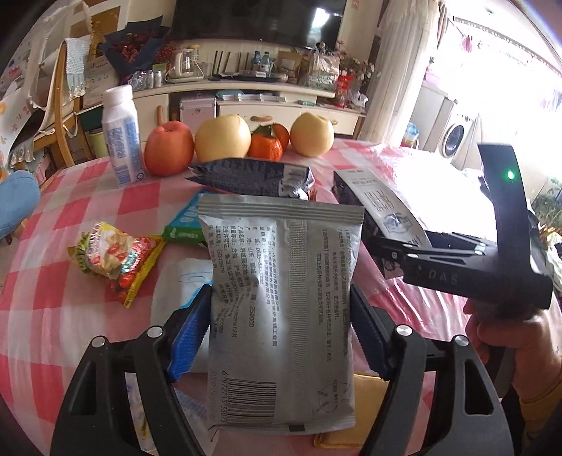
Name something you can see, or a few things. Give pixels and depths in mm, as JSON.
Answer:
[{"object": "silver foil packet", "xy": [281, 298], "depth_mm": 98}, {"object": "crushed dark carton", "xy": [253, 177], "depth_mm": 192}, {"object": "apple", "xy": [169, 147], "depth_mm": 235}, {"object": "white bottle", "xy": [123, 137], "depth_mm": 193}]

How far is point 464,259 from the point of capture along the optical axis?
0.354 feet

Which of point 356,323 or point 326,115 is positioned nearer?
point 356,323

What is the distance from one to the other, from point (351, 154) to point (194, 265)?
39.2cm

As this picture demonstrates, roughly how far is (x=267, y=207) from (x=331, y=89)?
1621mm

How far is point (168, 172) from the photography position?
0.257 m

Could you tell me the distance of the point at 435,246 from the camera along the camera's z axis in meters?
0.192

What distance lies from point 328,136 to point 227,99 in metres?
1.100

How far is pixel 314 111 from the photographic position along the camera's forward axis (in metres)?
1.356

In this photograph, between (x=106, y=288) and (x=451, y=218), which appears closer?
(x=106, y=288)

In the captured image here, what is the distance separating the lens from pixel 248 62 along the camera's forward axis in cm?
118.6

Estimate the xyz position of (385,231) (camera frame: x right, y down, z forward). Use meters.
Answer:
(0.097, 0.000, 0.188)

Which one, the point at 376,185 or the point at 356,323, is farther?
the point at 376,185

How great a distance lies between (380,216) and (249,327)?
6.55 inches

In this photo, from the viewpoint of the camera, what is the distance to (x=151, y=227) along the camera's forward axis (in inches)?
7.77

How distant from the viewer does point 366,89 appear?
1.473 metres

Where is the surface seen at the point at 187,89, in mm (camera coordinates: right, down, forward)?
(-547, -824, 958)

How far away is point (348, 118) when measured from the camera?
4.914 feet
